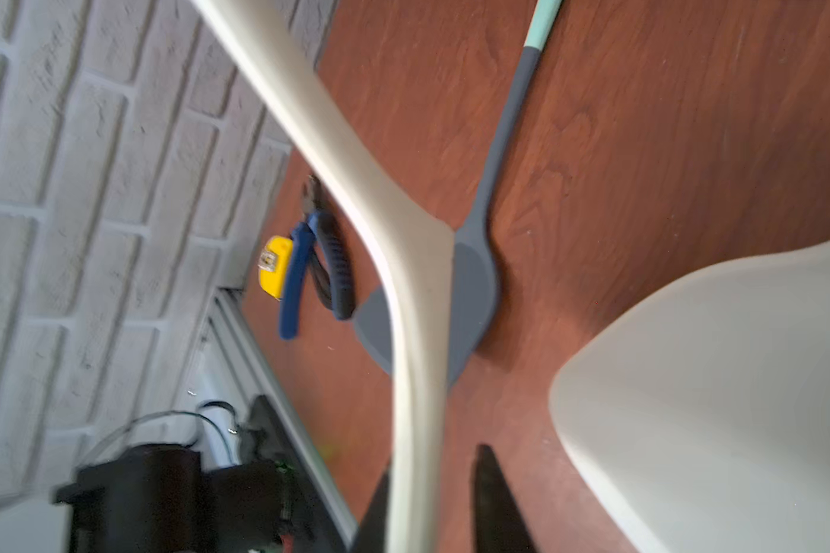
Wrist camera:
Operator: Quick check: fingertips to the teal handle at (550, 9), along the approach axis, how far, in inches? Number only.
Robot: 8.3
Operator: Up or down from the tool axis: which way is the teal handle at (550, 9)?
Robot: up
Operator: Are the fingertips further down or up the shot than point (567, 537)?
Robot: up
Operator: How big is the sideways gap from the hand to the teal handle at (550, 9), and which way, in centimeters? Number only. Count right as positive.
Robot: 6.1
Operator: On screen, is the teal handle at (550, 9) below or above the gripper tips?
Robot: above
